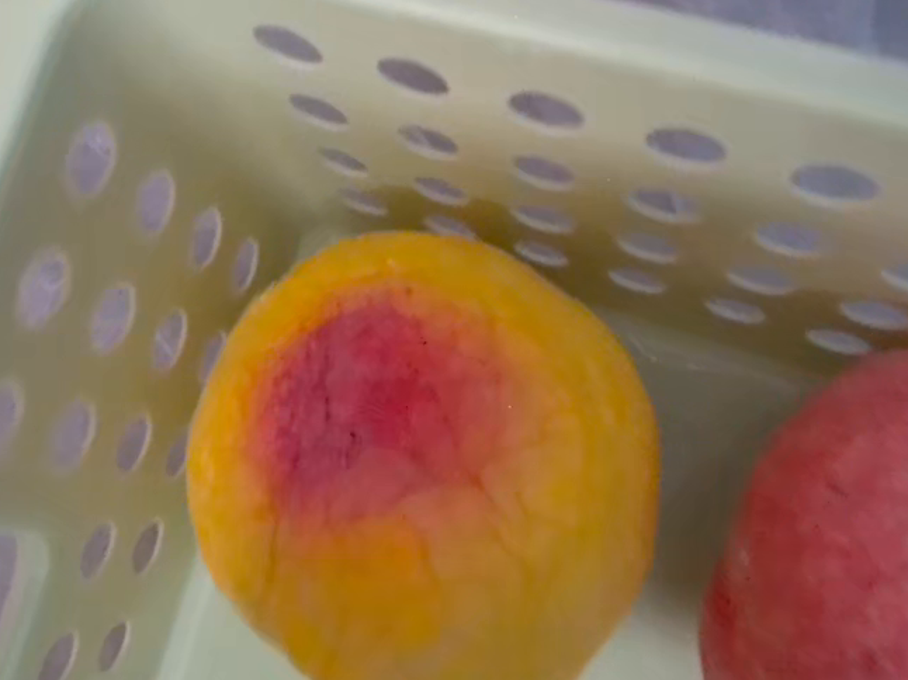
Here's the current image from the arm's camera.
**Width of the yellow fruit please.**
roughly 2.4 inches

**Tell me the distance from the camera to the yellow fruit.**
roughly 4.4 inches

